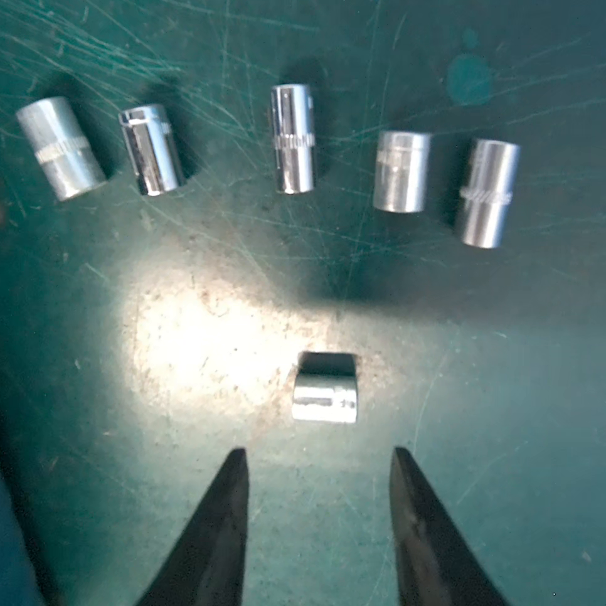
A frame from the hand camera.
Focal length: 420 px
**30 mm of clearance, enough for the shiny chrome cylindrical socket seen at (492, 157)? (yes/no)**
Yes

